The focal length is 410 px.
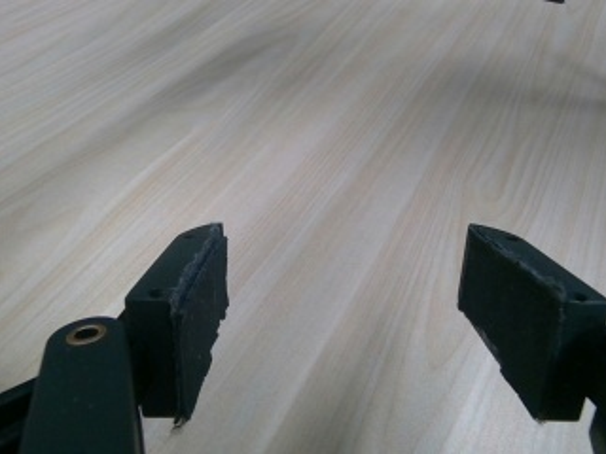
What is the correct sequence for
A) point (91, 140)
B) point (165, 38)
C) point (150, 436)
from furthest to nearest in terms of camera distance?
point (165, 38) > point (91, 140) > point (150, 436)

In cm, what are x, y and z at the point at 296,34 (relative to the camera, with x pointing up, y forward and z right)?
(14.0, 29.9, -0.5)

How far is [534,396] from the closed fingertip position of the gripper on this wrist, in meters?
0.055

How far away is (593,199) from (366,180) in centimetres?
11.5

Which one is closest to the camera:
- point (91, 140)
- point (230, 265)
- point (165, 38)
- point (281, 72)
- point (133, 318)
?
point (133, 318)

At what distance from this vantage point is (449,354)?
0.506 feet

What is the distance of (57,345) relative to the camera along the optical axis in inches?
2.53

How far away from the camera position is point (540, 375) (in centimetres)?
7.3

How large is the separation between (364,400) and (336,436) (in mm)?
16

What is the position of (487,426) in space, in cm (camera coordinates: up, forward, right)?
(-6.8, 13.8, 6.3)

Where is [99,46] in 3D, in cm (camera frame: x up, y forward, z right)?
(12.5, 28.4, -14.0)

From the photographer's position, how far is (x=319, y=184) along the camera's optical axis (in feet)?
0.679

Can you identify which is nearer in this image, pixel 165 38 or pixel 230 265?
pixel 230 265

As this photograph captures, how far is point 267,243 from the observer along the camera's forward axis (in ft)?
0.606

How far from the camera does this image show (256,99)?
0.821 feet

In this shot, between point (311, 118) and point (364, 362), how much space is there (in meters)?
0.144

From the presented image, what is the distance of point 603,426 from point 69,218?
8.04 inches

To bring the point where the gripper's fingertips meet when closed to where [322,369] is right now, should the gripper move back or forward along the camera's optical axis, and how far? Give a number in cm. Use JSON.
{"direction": "forward", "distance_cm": 3.6}

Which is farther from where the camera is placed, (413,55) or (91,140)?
(413,55)

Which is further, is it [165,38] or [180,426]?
[165,38]

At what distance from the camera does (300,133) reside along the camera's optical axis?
0.231 m

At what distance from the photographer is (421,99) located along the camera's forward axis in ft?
0.833

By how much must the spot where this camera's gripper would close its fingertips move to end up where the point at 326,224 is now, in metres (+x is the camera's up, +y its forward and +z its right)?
(0.009, 0.078, 0.000)

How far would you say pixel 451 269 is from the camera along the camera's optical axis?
0.581ft

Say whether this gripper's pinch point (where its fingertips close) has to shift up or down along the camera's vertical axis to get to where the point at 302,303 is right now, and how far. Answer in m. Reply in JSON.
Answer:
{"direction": "down", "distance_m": 0.023}

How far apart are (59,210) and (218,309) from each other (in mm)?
140

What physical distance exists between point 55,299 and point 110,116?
118mm
